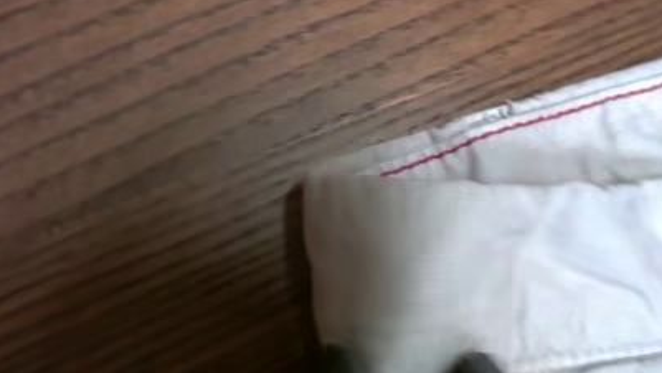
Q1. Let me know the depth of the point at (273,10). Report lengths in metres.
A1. ~0.127 metres.

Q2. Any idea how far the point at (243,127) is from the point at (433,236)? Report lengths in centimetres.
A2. ~4.9 centimetres.

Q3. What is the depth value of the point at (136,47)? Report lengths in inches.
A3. ~4.9 inches.

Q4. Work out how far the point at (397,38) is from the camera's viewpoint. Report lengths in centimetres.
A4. ~12.9 centimetres.

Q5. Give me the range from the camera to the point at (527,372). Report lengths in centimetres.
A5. ~10.5 centimetres.

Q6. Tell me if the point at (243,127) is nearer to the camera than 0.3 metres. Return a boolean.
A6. True

